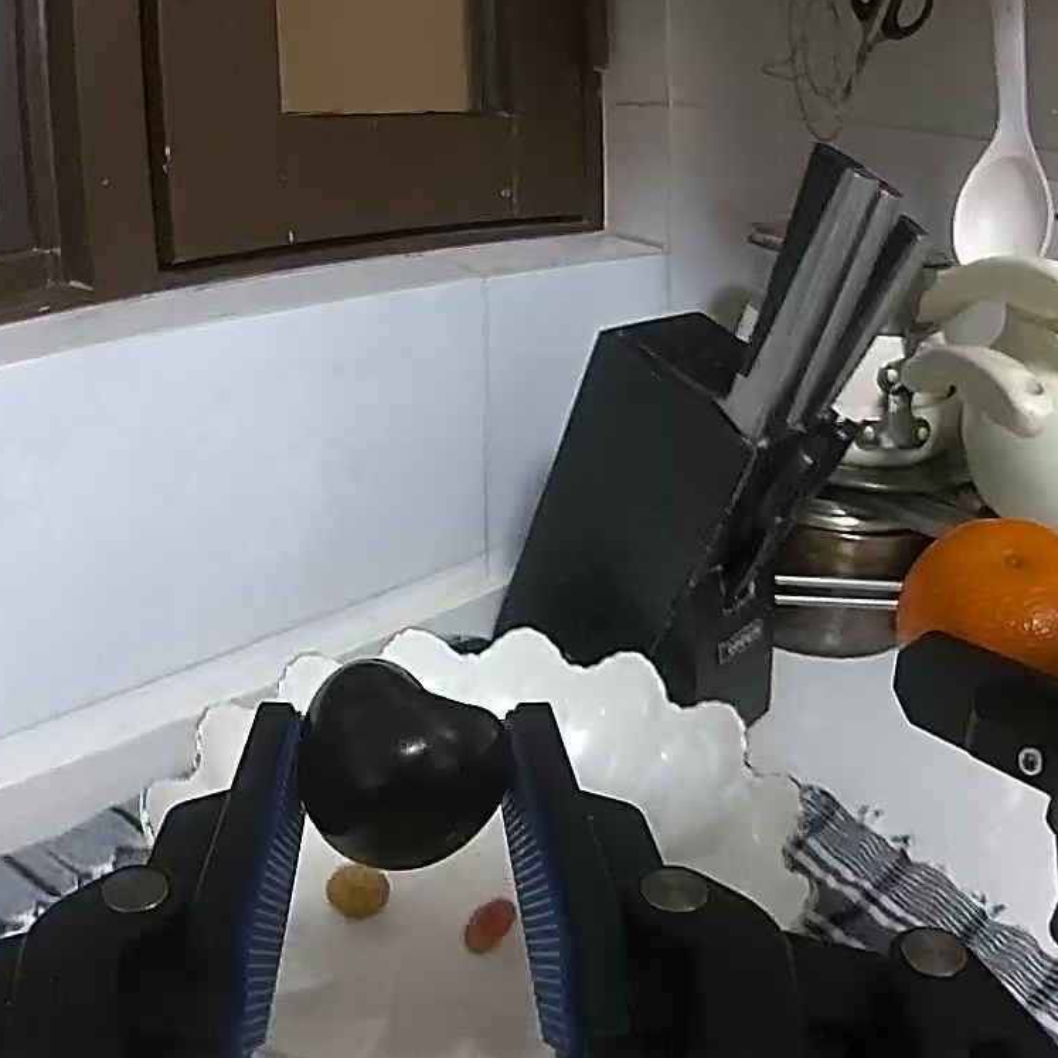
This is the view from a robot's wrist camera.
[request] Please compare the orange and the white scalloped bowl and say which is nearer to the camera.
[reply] orange
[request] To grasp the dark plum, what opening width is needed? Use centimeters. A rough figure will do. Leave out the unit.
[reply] 3
